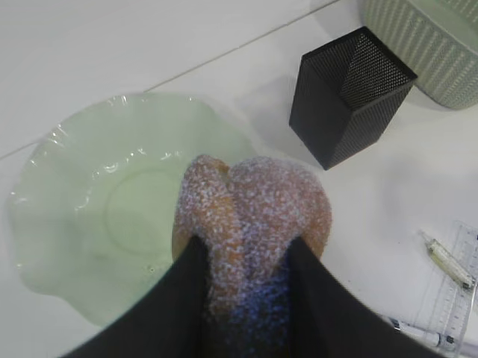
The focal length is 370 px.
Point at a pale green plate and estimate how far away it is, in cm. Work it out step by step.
Pixel: (68, 224)
Endpoints: (34, 290), (191, 97)
Apparent span = √((191 − 34)² + (290 − 97)²) = 249 px
Real span ≈ 21.4 cm
Depth = focal length × real span ÷ apparent span = 370 × 21.4 ÷ 249 = 31.8 cm
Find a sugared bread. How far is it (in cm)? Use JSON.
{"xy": [250, 209], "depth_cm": 11.0}
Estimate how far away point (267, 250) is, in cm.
10.4
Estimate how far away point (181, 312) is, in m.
0.077
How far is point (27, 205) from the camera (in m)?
0.320
